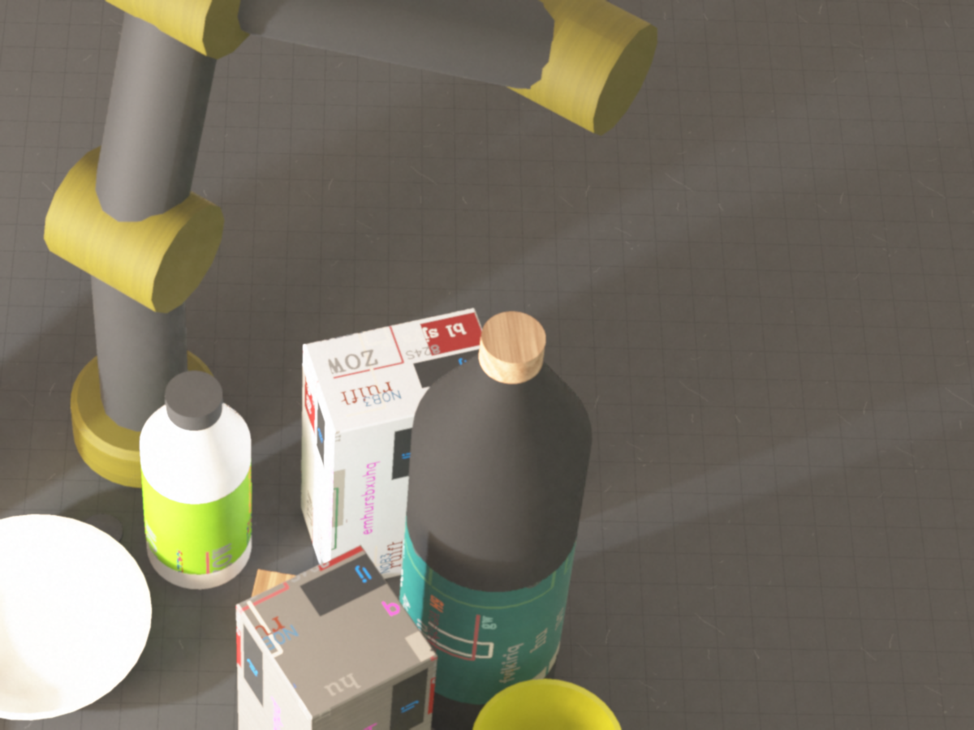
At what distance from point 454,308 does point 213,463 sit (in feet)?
0.856

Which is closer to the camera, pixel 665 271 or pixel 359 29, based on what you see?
pixel 359 29

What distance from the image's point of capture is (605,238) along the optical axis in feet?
5.837

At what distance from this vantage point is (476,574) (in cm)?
143.3

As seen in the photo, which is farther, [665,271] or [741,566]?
[665,271]

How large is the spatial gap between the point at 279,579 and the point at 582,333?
10.31 inches

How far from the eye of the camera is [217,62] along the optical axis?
1.843 m

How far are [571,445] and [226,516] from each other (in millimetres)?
257

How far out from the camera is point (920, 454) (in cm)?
169.9

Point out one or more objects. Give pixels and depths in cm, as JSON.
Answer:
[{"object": "bottle", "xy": [493, 517], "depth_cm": 138.9}]

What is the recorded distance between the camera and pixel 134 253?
1.488m

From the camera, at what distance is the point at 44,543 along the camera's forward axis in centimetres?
160.6

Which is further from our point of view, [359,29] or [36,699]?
[36,699]

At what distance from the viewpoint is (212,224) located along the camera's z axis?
1518 millimetres

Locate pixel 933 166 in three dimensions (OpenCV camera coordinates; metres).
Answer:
(0.282, -0.126, 1.829)

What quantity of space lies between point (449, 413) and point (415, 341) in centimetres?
15.6

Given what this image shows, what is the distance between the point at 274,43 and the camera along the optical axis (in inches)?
73.05

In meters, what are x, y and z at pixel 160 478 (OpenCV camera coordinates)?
(-0.173, 0.060, 1.534)
